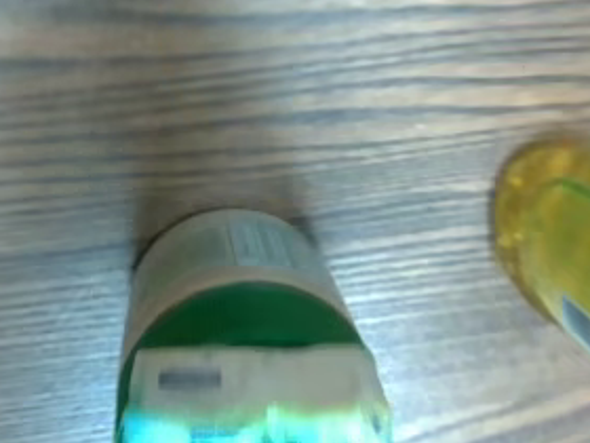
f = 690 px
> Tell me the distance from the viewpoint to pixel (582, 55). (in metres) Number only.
0.225
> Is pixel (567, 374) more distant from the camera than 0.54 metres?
no
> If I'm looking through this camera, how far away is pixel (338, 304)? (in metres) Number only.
0.179
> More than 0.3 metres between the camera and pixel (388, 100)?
no
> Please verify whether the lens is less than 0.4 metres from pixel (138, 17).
yes
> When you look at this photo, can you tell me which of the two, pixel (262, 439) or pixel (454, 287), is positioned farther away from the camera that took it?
pixel (454, 287)
